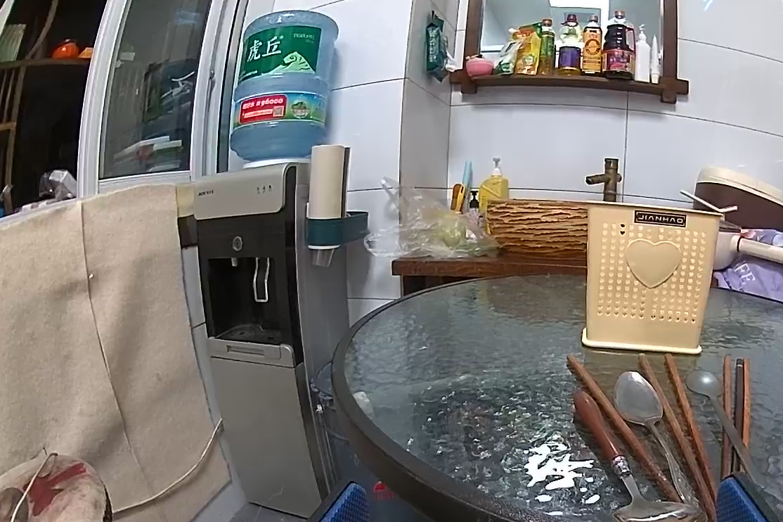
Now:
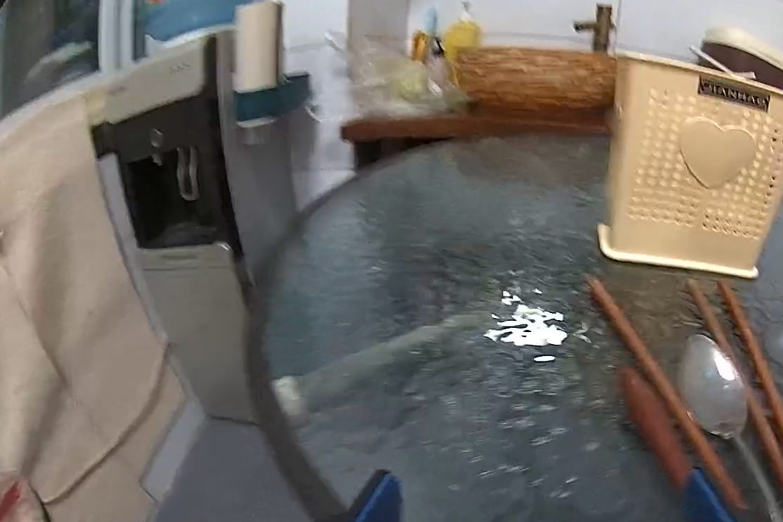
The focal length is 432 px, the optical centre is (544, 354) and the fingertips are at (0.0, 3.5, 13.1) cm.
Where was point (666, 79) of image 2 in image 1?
[613, 214]
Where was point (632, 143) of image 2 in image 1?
[594, 262]
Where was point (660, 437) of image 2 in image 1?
[599, 430]
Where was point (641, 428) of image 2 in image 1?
[588, 427]
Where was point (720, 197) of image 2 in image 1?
[661, 294]
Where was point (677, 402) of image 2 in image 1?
[612, 409]
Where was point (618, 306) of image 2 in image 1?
[584, 367]
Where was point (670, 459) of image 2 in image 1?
[606, 442]
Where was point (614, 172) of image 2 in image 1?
[588, 285]
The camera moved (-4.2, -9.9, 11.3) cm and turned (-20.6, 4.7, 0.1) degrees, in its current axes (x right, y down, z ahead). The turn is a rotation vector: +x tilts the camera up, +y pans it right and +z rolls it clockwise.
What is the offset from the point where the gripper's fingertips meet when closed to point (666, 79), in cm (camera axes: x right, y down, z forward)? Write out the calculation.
Match in image 1: (613, 214)
Lens distortion: too large to triangulate
Depth ≈ 22.7 cm
Right of the camera ≈ 7.8 cm
Down from the camera ≈ -17.5 cm
From the fingertips = (right, down, depth) - fingertips = (7.8, -17.5, 22.7) - (0.0, 3.5, 13.1) = (7.8, -21.0, 9.6) cm
Between the fingers? no
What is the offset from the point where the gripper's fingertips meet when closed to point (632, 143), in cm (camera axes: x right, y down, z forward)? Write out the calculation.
Match in image 1: (594, 262)
Lens distortion: too large to triangulate
Depth ≈ 26.1 cm
Right of the camera ≈ 5.9 cm
Down from the camera ≈ -14.2 cm
From the fingertips = (right, down, depth) - fingertips = (5.9, -14.2, 26.1) - (0.0, 3.5, 13.1) = (5.9, -17.7, 13.0) cm
Between the fingers? no
